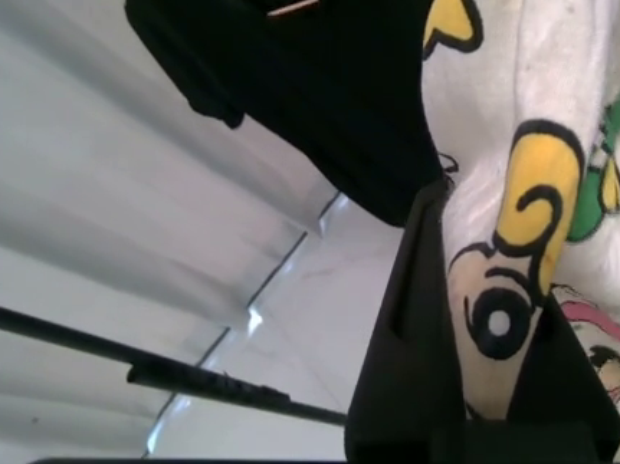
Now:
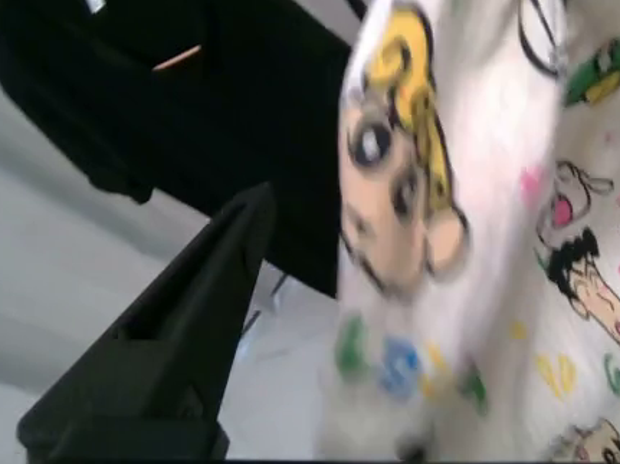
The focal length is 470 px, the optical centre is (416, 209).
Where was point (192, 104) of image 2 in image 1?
[298, 47]
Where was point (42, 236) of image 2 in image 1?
[121, 150]
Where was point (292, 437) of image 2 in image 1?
[335, 346]
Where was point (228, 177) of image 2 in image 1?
[319, 114]
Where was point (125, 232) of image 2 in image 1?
[192, 150]
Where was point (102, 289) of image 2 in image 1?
[171, 202]
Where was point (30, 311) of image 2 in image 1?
[111, 216]
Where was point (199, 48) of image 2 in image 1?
out of view
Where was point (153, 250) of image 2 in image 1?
[215, 169]
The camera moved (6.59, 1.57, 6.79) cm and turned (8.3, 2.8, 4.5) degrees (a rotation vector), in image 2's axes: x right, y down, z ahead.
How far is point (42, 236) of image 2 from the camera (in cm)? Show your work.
In image 1: (121, 150)
Lens distortion: too large to triangulate
Depth by eye ≈ 108.3 cm
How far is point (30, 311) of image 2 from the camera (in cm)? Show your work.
In image 1: (111, 216)
Lens distortion: too large to triangulate
Depth by eye ≈ 111.0 cm
